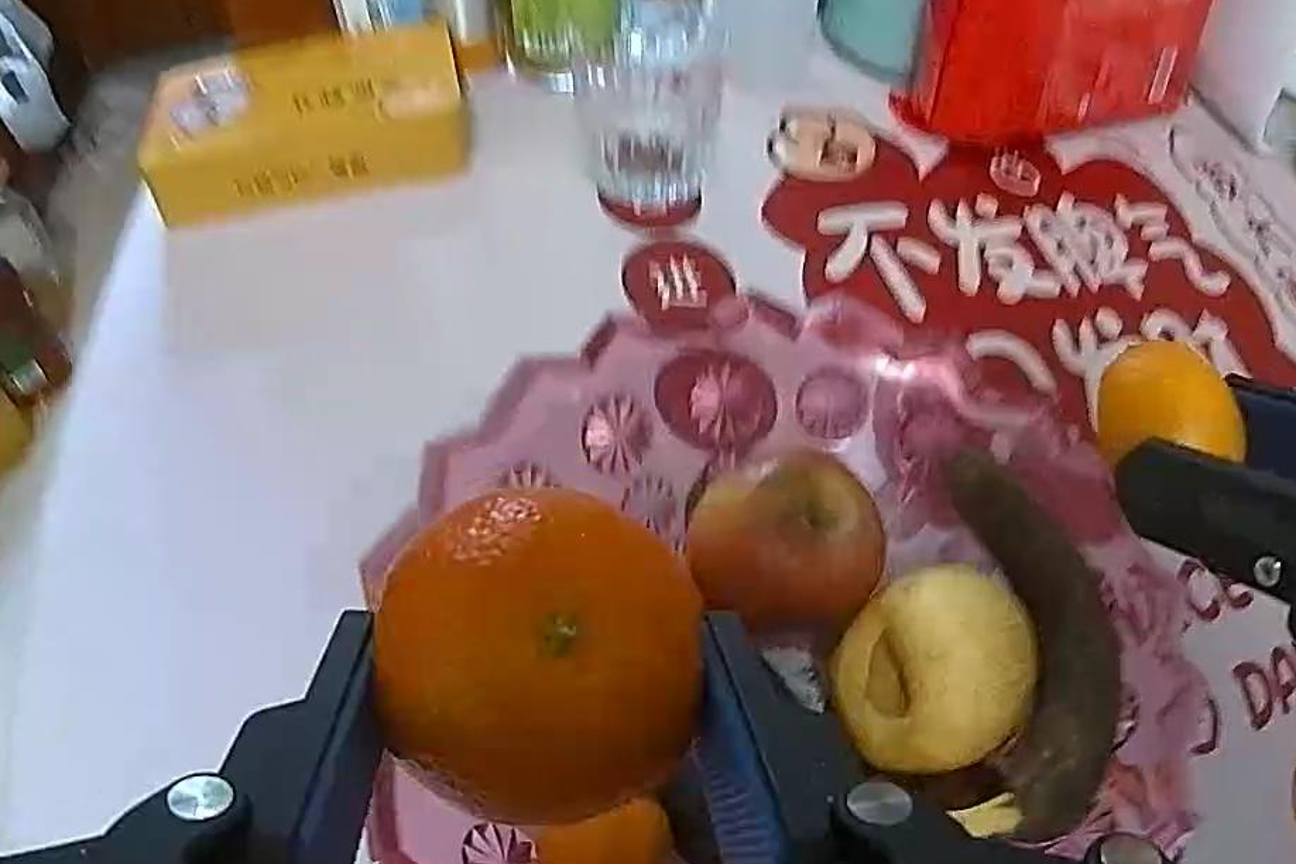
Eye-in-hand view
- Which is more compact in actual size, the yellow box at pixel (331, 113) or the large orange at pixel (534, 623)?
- the large orange
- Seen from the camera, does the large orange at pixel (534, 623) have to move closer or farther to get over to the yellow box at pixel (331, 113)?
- farther
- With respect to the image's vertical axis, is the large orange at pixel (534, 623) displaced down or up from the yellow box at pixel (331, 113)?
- down
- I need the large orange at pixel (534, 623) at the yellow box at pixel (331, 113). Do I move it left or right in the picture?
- left
